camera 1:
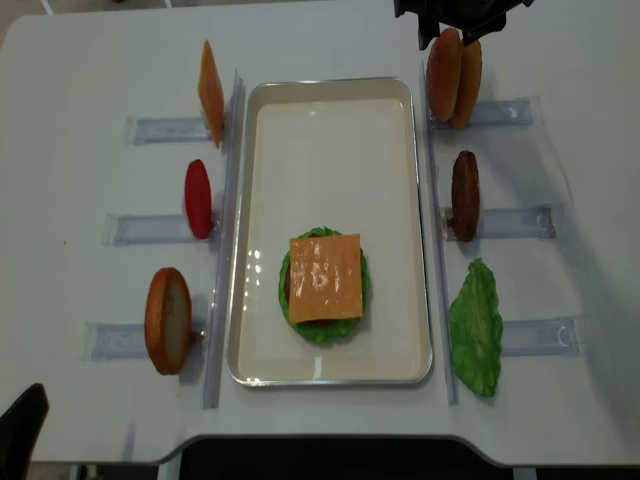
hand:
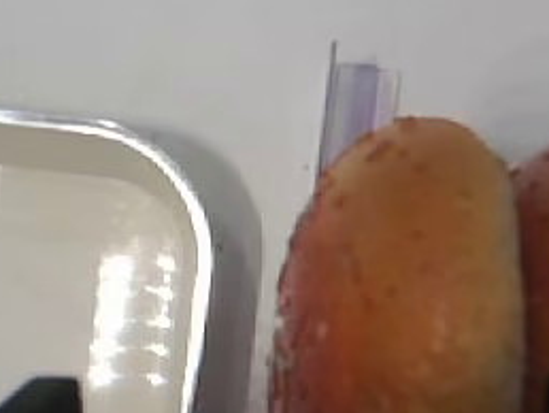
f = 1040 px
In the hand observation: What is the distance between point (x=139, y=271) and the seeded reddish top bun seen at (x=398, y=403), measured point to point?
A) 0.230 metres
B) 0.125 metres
B
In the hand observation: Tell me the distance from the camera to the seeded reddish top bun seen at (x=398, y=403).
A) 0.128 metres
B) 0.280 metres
A
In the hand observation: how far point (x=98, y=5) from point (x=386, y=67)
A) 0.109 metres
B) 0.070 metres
B
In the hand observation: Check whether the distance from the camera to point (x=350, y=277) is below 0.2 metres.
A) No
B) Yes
B
